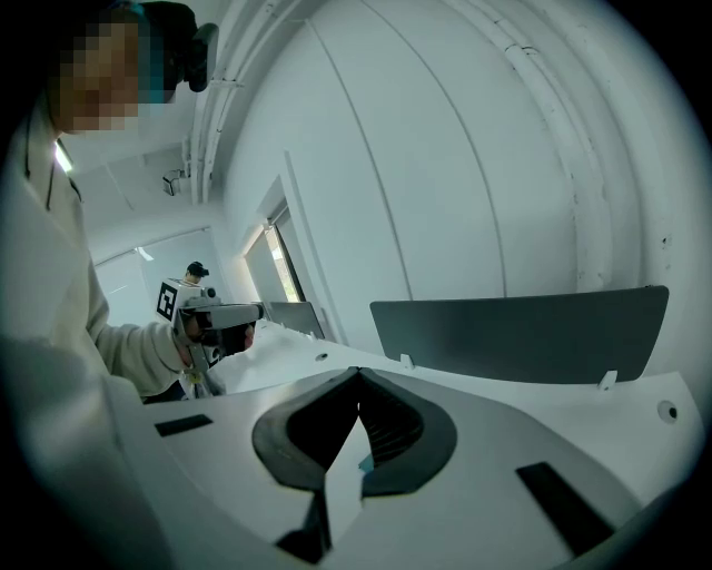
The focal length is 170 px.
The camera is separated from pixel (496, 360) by 0.340 m.
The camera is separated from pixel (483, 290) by 0.420 m.
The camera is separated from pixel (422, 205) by 0.456 m.
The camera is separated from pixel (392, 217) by 0.530 m.
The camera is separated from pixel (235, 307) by 0.224 m.
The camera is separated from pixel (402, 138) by 0.411 m.
